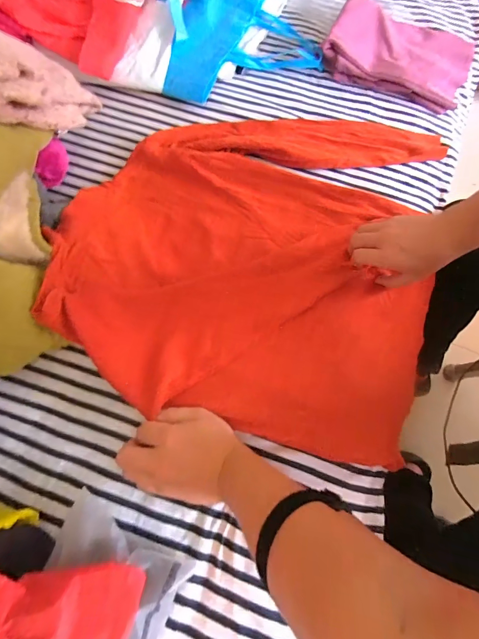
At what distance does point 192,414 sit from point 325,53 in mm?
657

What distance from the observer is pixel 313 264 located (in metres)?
0.494

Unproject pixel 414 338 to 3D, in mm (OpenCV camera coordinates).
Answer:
(250, 26, 458)

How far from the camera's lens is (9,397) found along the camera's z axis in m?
0.516

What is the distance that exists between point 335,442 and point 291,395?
7.6 cm

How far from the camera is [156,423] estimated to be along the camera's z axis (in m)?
0.451

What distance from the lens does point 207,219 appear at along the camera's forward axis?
0.528 metres

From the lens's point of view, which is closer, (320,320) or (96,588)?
(96,588)

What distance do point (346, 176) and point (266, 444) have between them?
1.411 feet

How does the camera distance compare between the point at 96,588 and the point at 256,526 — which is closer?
the point at 256,526

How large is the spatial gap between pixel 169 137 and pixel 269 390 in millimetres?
453

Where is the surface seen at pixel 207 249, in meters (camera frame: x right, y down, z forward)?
(-0.045, -0.112, 0.516)

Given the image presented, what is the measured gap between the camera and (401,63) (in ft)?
1.734

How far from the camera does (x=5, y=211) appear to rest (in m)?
0.449

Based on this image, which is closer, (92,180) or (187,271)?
(187,271)

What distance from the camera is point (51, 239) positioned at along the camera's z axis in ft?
1.533

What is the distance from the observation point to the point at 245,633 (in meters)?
0.412

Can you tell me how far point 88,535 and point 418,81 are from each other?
82.7 cm

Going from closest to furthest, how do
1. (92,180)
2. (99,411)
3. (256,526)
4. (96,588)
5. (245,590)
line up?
(256,526)
(96,588)
(245,590)
(99,411)
(92,180)

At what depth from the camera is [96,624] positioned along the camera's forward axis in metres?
0.365

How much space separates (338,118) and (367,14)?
0.242 metres

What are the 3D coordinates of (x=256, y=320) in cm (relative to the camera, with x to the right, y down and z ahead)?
(2.7, -0.4, 48.0)

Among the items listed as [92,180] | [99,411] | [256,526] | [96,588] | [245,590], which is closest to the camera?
[256,526]
